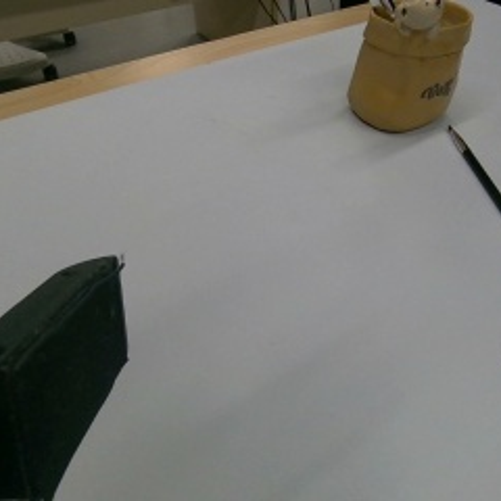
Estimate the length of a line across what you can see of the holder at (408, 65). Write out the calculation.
Physical size ≈ 7.5 cm
Edges: (359, 50), (456, 77)
Size in the image = sqrt((456 - 359)^2 + (77 - 50)^2) = 101 px
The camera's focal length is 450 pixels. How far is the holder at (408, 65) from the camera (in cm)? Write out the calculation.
Depth = focal length * physical size / size in the image = 450 * 7.5 / 101 = 33.4 cm
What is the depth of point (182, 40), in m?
2.031
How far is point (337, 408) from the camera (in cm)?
19.9
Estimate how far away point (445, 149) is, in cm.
34.2
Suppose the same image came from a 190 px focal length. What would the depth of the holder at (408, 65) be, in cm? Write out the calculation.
Depth = focal length * physical size / size in the image = 190 * 7.5 / 101 = 14.1 cm
